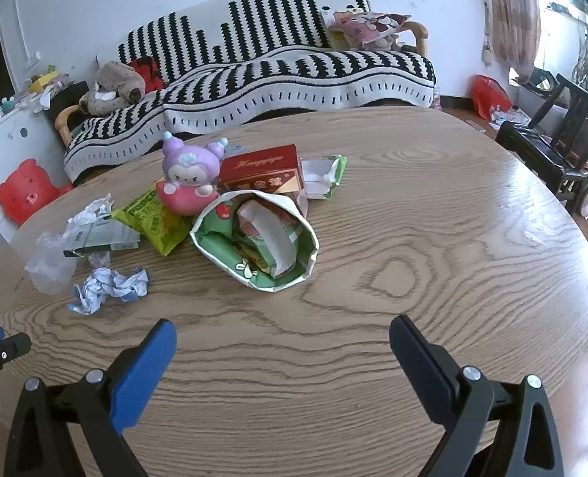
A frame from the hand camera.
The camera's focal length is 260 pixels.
Tell me the distance from the viewpoint to the open green-and-white paper bag. A rough figure will do. Tell me briefly. (Use 'absent' if it's out of view.)
About 189mm.
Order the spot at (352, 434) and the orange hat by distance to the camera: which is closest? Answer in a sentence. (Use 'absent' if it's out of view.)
absent
Is it the case that the striped sofa @ (282, 77) lies farther from the camera than the spot at (81, 194)? Write 1 for yes and 0 for no. (Use 'absent' if it's out of view.)
1
Do you have the red carton in sight? Write 1 for yes and 0 for no.
1
